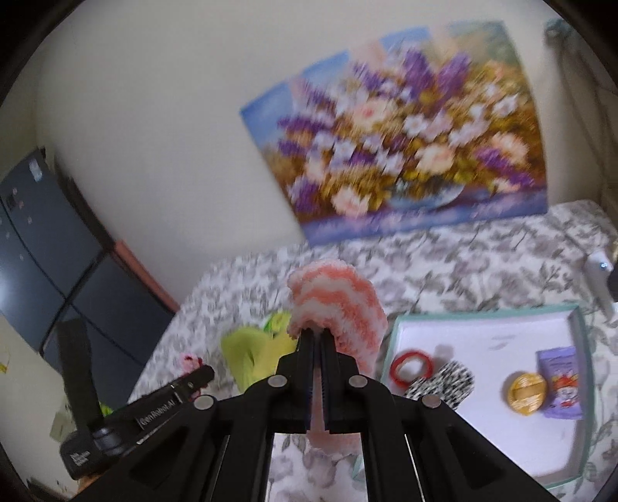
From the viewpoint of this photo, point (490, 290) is two hundred ninety-four millimetres away.
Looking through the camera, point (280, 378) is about eighty millimetres away.
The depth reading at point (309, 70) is three hundred thirty-one millimetres.
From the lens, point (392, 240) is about four hundred ninety millimetres away.
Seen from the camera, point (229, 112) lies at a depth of four hundred sixty millimetres.
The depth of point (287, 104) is three hundred ninety-six millimetres.
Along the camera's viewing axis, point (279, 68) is three hundred fifty-one millimetres out.
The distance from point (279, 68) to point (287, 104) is eighty-nine millimetres.
